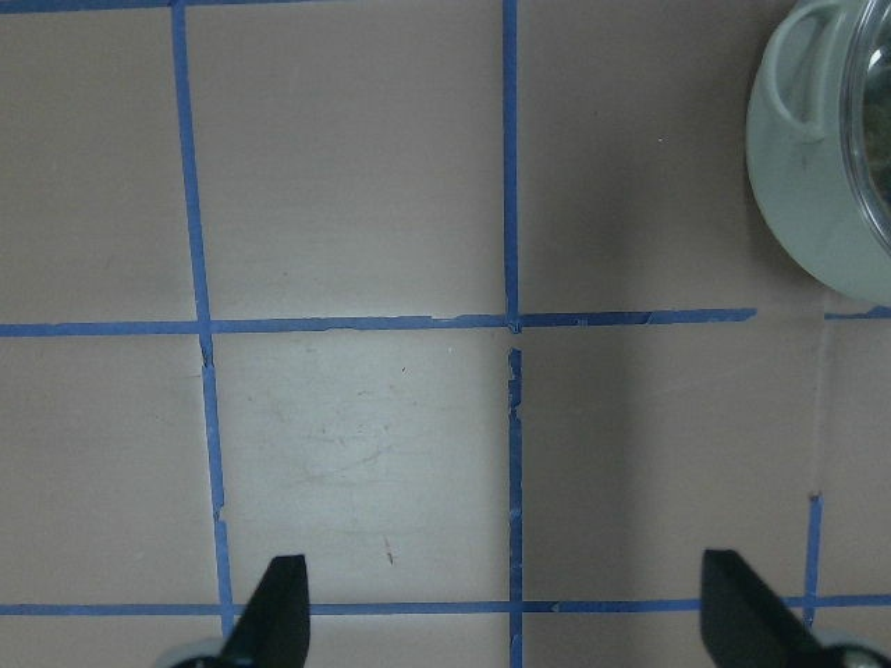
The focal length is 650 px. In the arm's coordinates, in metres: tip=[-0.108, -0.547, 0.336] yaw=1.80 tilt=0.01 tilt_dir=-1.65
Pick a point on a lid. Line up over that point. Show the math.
Lid: pixel (868, 68)
Spot straight below the gripper: (473, 362)
Offset right in the picture ≈ 0.211 m
Offset up in the picture ≈ 0.174 m
Picture right, in the arm's axes = (cos(yaw), sin(yaw)) = (cos(1.80), sin(1.80)) = (-0.227, 0.974)
Picture up, in the arm's axes = (-sin(yaw), cos(yaw)) = (-0.974, -0.227)
Move = offset right × picture right + offset up × picture up = 0.211 × (-0.227, 0.974) + 0.174 × (-0.974, -0.227) = (-0.217, 0.166) m
Target = tip + move = (-0.108, -0.547) + (-0.217, 0.166) = (-0.325, -0.381) m
Distance to move = √((-0.217)² + 0.166²) = 0.273 m
Lined up to begin with (within 0.02 m)? 0.273 ≥ 0.02, so no
